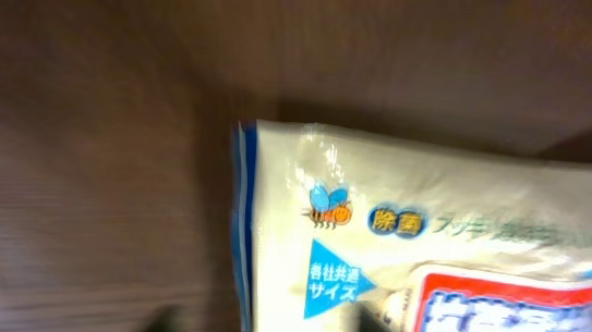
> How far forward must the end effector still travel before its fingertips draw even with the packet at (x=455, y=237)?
Around 4.1 cm.
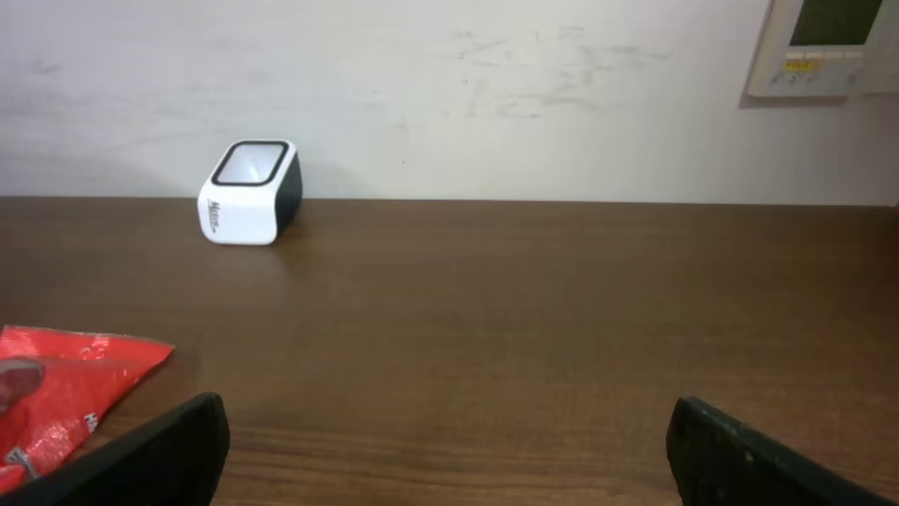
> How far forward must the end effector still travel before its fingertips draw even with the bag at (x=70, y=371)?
Around 16.9 cm.
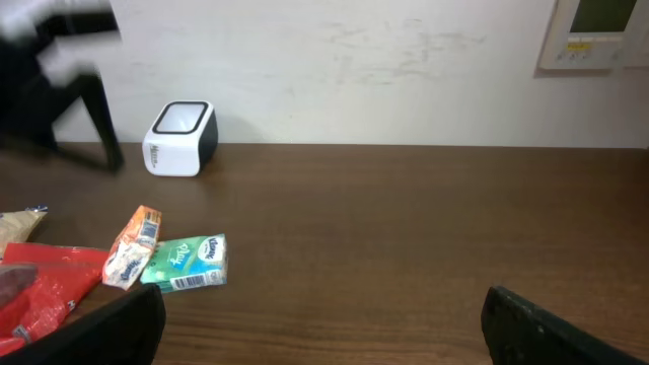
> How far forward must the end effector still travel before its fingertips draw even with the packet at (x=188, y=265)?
Around 17.9 cm.
